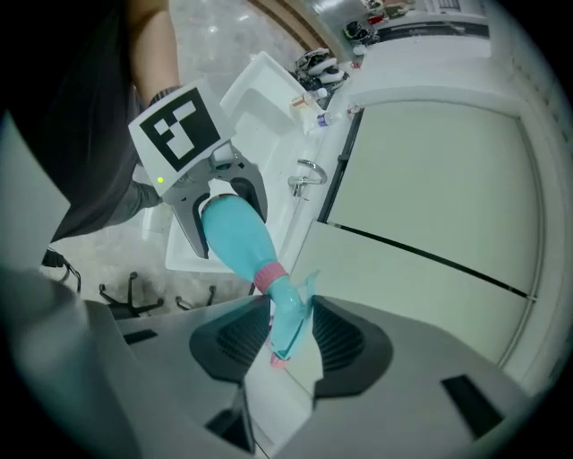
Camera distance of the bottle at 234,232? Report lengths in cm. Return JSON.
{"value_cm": 15.0}

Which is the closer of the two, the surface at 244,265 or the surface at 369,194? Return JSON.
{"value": "surface at 244,265"}

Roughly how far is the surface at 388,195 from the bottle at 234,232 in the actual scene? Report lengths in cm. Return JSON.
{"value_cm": 133.4}

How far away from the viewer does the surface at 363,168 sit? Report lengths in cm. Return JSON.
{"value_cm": 125.5}

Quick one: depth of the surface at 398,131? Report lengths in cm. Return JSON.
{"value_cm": 102.5}

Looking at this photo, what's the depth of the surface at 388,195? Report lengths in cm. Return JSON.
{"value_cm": 104.1}

